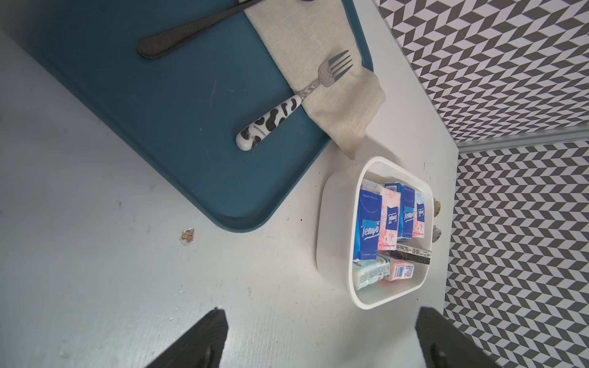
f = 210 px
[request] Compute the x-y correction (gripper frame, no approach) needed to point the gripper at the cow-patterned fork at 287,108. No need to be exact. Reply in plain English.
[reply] The planar move that aligns the end effector with the cow-patterned fork at 287,108 is 21 millimetres to the left and 66 millimetres up.
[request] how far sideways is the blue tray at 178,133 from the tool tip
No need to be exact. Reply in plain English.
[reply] Measured left/right from the fingertips, the blue tray at 178,133 sits 100 millimetres to the left.
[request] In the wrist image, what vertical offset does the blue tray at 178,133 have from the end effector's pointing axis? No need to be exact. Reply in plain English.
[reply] In the tool frame, the up-or-down offset from the tool line to the blue tray at 178,133 is 55 millimetres up.
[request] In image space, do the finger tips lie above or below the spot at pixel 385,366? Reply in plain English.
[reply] In the shot, the finger tips are above the spot at pixel 385,366.
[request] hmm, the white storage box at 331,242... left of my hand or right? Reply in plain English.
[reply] Measured against the claw, the white storage box at 331,242 lies right.
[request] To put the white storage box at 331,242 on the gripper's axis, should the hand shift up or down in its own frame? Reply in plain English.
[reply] In the gripper's frame, pointing straight at the white storage box at 331,242 requires the gripper to move down.
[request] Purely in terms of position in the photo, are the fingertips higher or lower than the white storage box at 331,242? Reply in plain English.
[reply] In the photo, the fingertips appear lower than the white storage box at 331,242.
